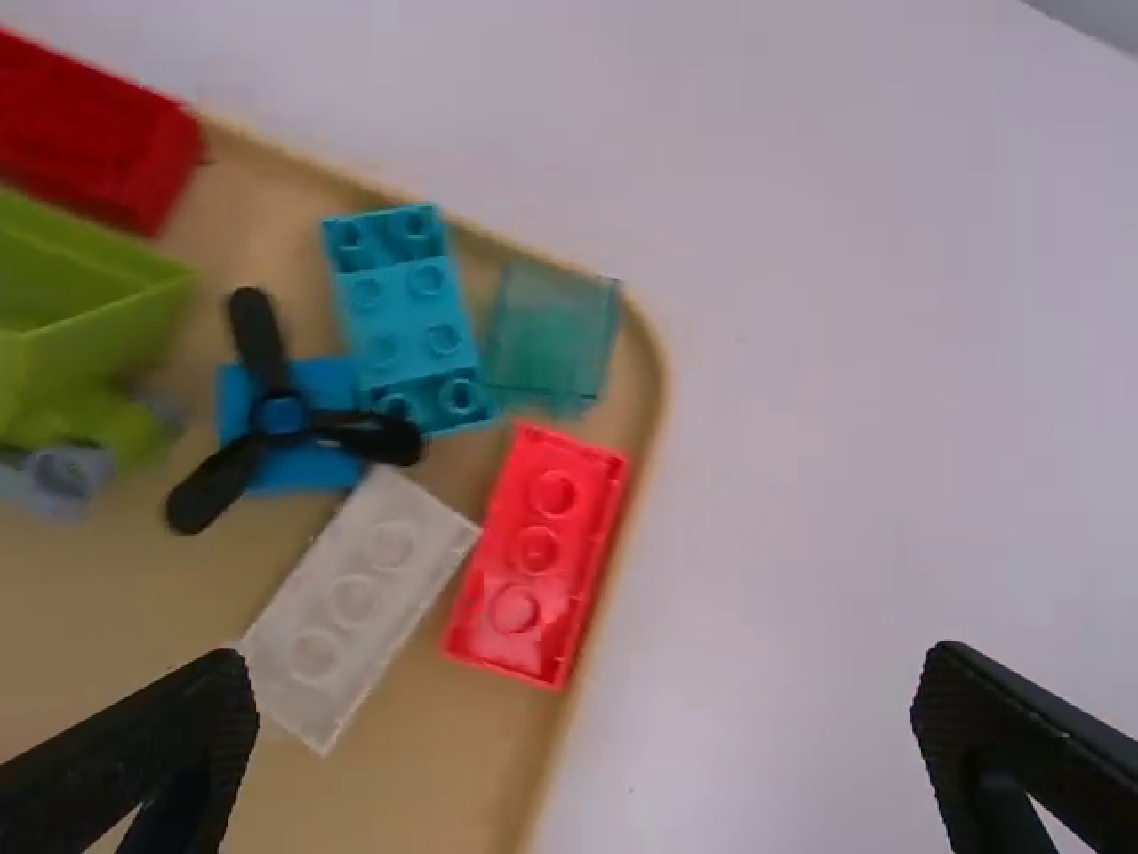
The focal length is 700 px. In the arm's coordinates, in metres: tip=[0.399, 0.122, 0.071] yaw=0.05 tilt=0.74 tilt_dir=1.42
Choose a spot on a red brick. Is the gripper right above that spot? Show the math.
Red brick: at (537, 550)
Spot straight below the gripper: (523, 657)
Error right in the picture: about 0.003 m
Error up in the picture: about 0.028 m
Picture right, in the arm's axes = (cos(yaw), sin(yaw)) = (cos(0.05), sin(0.05)) = (0.999, 0.050)
Picture up, in the arm's axes = (-sin(yaw), cos(yaw)) = (-0.050, 0.999)
Move = error right * picture right + error up * picture up = 0.003 * (0.999, 0.050) + 0.028 * (-0.050, 0.999) = (0.002, 0.028) m
New position = tip + move = (0.399, 0.122) + (0.002, 0.028) = (0.401, 0.150) m
Distance to move = sqrt(0.002^2 + 0.028^2) = 0.028 m
Lined up (within 0.02 m)? 0.028 >= 0.02, so no
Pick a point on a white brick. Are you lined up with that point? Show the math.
White brick: at (360, 607)
Spot straight below the gripper: (523, 657)
Error right in the picture: about -0.041 m
Error up in the picture: about 0.012 m
Picture right, in the arm's axes = (cos(yaw), sin(yaw)) = (cos(0.05), sin(0.05)) = (0.999, 0.050)
Picture up, in the arm's axes = (-sin(yaw), cos(yaw)) = (-0.050, 0.999)
Move = error right * picture right + error up * picture up = -0.041 * (0.999, 0.050) + 0.012 * (-0.050, 0.999) = (-0.042, 0.010) m
New position = tip + move = (0.399, 0.122) + (-0.042, 0.010) = (0.357, 0.132) m
Distance to move = sqrt((-0.042)^2 + 0.010^2) = 0.043 m
Lined up (within 0.02 m)? 0.043 >= 0.02, so no
